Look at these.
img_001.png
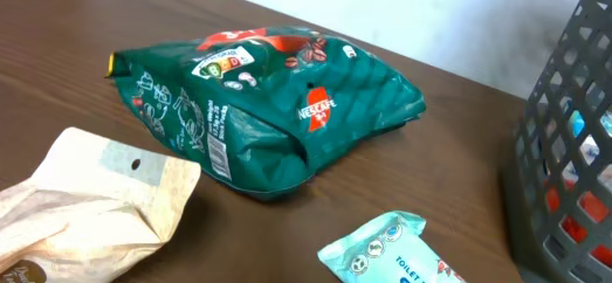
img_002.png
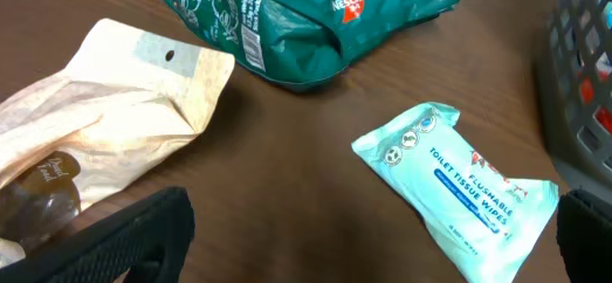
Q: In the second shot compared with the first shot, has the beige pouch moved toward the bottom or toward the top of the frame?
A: toward the top
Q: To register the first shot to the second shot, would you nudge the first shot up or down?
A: up
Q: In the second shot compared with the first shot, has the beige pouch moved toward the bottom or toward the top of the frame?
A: toward the top
